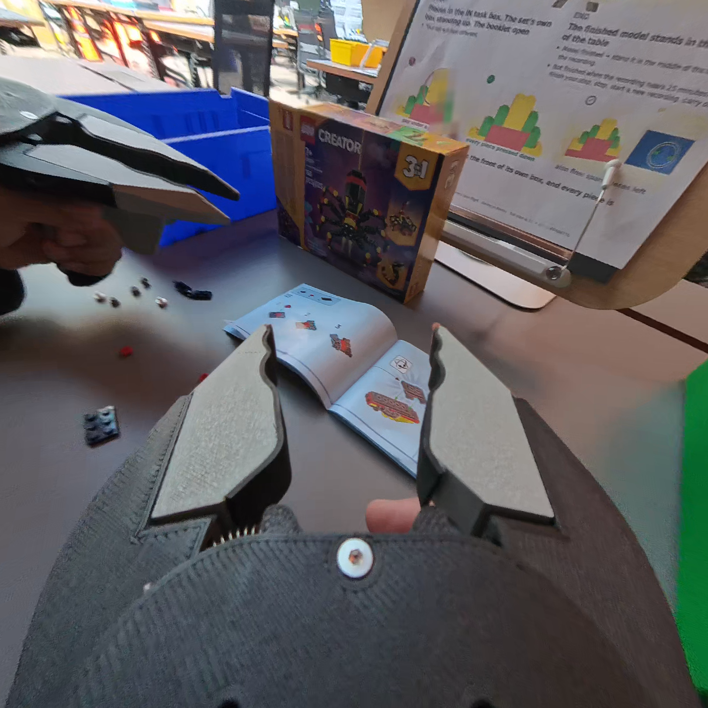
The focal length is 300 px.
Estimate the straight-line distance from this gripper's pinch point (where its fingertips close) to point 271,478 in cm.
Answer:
9.5

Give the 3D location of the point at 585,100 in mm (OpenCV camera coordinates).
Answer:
(189, -207, 242)

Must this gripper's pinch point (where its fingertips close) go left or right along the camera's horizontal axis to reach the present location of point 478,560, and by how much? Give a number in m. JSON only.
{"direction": "right", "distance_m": 0.021}

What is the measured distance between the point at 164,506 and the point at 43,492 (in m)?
0.18

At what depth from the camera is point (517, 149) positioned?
0.888ft

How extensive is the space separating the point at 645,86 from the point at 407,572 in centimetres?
36.3

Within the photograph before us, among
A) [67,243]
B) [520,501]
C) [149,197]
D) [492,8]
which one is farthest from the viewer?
[492,8]

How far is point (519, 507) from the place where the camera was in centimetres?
6.2

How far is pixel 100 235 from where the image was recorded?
0.734ft

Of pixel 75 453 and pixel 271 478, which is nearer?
pixel 271 478

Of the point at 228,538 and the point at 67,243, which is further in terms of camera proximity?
the point at 67,243

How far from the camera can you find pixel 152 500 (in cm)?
6.2

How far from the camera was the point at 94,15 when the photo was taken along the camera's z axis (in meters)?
3.81

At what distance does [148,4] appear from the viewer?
330.1 centimetres

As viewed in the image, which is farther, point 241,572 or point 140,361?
point 140,361

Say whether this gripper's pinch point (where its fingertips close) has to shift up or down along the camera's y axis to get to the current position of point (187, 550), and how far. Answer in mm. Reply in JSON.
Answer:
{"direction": "down", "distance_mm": 50}

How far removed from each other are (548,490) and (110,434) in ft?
0.79

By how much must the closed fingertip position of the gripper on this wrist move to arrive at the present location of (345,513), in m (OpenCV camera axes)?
(-0.005, 0.110, 0.027)

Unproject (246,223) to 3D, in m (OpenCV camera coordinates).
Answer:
(-0.148, -0.179, 0.407)

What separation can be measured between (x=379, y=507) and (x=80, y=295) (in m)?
0.33

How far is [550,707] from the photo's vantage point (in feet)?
0.12

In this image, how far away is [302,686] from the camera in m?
0.04

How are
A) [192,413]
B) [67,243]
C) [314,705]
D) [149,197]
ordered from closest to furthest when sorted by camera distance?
[314,705] < [192,413] < [149,197] < [67,243]

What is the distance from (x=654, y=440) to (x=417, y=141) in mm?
303

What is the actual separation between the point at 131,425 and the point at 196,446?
17.3 cm

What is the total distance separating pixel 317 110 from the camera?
0.878 feet

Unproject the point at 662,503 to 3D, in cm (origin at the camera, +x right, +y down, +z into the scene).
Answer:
(21.0, 10.2, 20.3)
